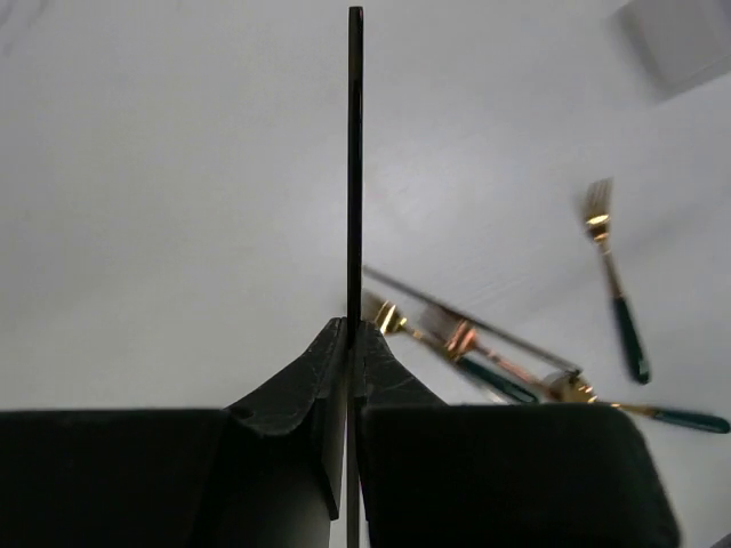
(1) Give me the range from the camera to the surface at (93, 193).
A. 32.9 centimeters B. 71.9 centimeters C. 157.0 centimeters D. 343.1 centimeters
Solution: A
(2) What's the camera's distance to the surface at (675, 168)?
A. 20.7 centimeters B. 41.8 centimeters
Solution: B
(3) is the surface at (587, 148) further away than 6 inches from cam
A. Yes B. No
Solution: A
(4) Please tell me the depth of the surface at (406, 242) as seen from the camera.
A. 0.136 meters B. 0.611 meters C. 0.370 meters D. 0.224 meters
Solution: C
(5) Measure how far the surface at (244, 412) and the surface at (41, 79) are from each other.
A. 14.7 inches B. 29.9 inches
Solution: A
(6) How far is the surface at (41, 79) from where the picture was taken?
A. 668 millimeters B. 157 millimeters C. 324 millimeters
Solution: C
